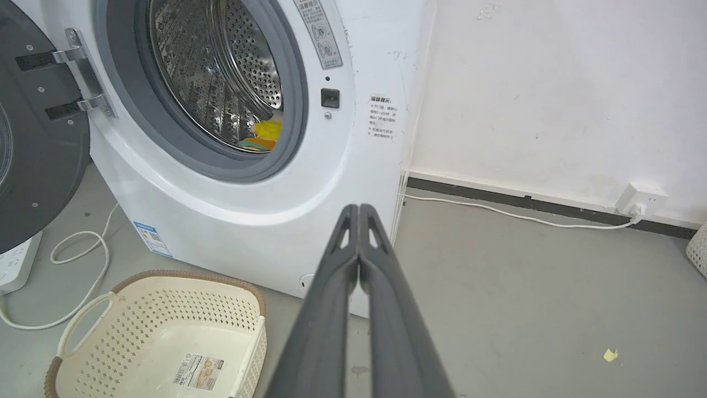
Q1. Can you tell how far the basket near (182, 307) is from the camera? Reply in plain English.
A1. The estimated depth of the basket near (182, 307) from the camera is 56.0cm.

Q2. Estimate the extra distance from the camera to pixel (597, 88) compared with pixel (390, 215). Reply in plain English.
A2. From the camera, pixel (597, 88) is more distant than pixel (390, 215) by 27.0cm.

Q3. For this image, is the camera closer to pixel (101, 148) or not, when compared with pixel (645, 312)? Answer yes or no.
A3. Yes

